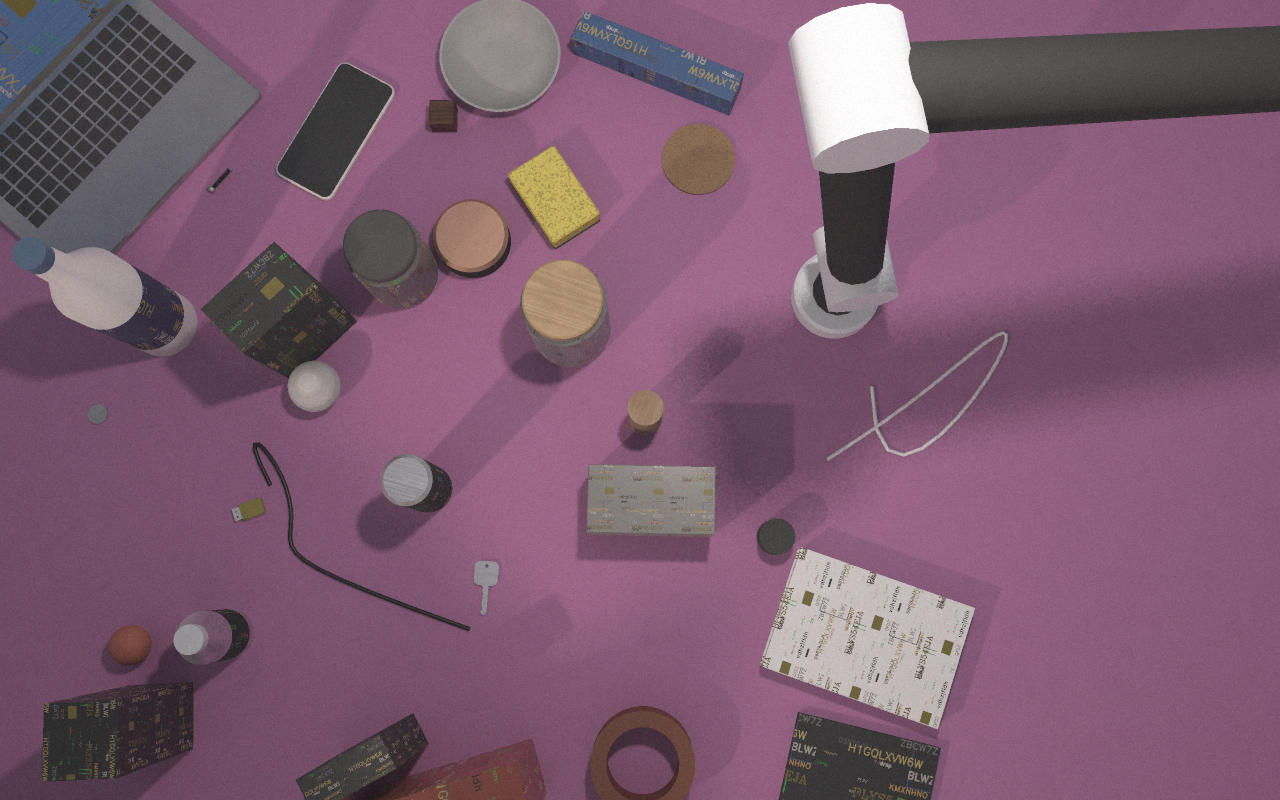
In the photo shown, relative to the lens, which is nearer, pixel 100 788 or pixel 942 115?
pixel 942 115

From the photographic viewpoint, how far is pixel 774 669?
1.27 meters

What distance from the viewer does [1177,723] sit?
1287 mm

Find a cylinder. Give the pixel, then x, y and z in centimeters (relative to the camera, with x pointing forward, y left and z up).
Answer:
[645,412], at (125.3, -0.6, -1.3)

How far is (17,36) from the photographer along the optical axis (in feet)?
4.39

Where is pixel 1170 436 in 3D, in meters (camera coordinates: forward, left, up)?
(1.333, -0.595, -0.041)

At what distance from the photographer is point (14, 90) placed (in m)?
1.37

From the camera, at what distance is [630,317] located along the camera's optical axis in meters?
1.35

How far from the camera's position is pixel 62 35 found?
4.500 ft

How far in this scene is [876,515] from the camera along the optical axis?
1320mm

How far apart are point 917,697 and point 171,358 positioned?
0.91m

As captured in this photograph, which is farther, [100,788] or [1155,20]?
[1155,20]

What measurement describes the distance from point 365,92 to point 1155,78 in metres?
0.92

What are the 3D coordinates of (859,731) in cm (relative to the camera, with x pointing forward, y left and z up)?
(127.7, -23.6, -35.6)

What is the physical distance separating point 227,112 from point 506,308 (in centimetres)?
39.9

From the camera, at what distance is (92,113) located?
1377 millimetres

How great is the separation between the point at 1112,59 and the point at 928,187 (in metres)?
0.63

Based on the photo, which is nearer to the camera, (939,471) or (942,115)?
(942,115)
